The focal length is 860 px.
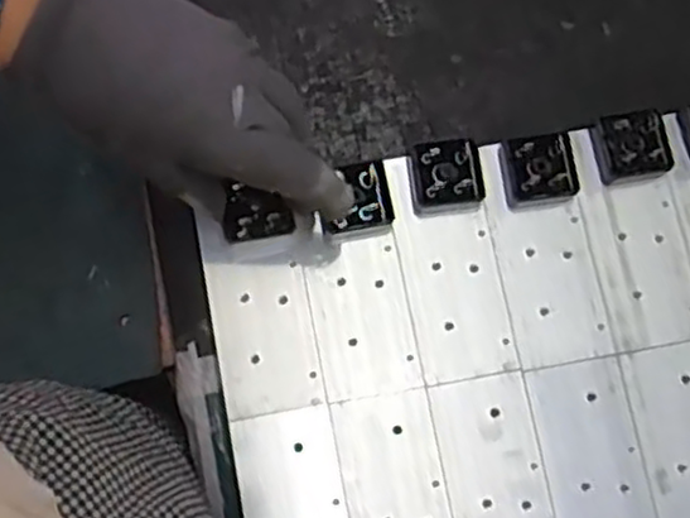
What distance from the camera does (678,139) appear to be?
1.537 feet

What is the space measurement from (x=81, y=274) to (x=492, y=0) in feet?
0.92

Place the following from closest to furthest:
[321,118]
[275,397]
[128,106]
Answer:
[128,106], [275,397], [321,118]

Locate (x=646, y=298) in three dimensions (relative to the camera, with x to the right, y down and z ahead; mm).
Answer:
(157, 21, 449)

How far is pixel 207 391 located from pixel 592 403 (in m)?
0.20

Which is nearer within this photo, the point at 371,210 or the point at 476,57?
the point at 371,210

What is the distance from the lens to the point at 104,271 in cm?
46.1

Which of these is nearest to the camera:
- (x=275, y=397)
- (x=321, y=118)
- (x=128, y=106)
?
(x=128, y=106)

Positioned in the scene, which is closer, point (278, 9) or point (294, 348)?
point (294, 348)

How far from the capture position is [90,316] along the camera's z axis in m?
0.46

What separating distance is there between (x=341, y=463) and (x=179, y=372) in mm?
103

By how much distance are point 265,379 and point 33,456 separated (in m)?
0.13

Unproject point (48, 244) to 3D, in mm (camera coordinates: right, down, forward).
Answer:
(-160, -8, 461)

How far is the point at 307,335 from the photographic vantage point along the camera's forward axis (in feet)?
1.42

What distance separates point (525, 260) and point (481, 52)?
0.424 feet

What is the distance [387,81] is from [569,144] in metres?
0.11

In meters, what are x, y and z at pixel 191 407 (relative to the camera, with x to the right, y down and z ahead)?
(-0.082, 0.079, 0.456)

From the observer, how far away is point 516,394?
0.43 meters

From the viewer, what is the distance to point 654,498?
0.43 metres

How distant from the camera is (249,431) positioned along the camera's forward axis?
0.42 metres

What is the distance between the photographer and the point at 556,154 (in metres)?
0.45

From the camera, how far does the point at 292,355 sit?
43.1 cm

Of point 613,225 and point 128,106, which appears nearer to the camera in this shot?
point 128,106
